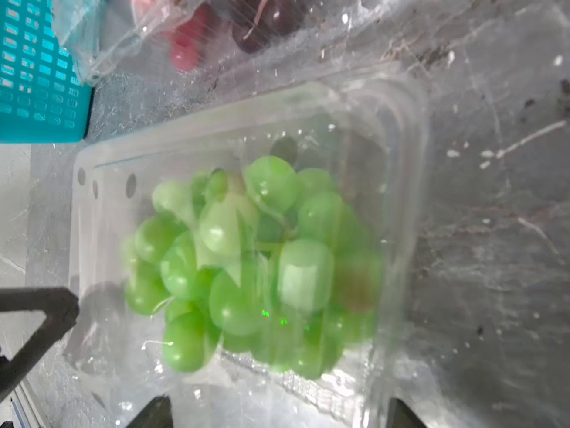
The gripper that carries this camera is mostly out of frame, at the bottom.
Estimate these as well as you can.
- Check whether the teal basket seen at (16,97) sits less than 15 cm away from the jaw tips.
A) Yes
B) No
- B) No
